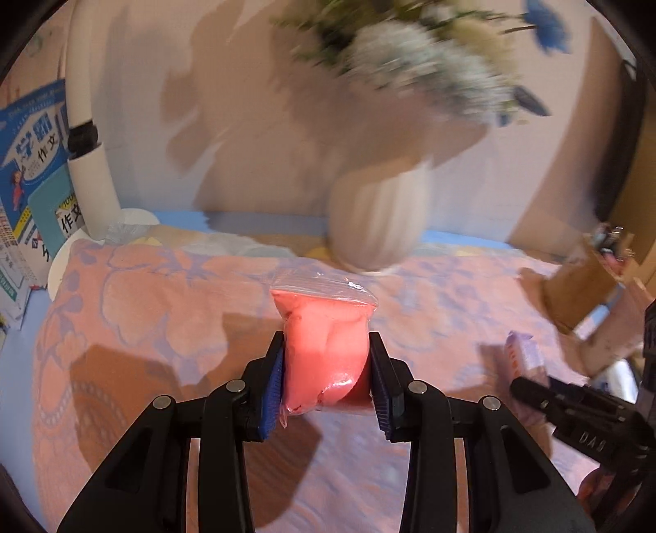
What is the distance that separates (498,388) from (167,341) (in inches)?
10.58

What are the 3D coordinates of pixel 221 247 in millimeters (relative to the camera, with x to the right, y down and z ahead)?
(-98, -25, 224)

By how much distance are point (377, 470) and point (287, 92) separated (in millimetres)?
316

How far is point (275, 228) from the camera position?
274 mm

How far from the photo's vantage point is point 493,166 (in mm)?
268

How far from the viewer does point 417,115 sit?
0.137 meters

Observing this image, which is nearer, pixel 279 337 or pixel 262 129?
pixel 279 337

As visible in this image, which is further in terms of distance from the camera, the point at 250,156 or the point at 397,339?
the point at 250,156

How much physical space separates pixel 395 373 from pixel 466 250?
0.946 ft

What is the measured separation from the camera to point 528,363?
144mm

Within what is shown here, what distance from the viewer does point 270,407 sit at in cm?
7.2

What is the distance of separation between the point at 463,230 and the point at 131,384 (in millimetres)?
437

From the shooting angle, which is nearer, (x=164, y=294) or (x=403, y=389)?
(x=403, y=389)

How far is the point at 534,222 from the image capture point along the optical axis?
344 millimetres

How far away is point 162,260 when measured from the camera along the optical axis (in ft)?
0.604

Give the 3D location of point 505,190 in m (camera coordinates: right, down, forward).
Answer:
(0.274, -0.126, 0.297)

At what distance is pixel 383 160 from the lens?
0.170 m

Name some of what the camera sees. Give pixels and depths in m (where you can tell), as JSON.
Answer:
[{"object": "purple packet", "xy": [526, 357]}, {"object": "pink soft pouch", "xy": [323, 311], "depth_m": 0.112}, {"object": "white tube", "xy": [89, 164]}, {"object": "floral cloth", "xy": [143, 308], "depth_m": 0.154}]
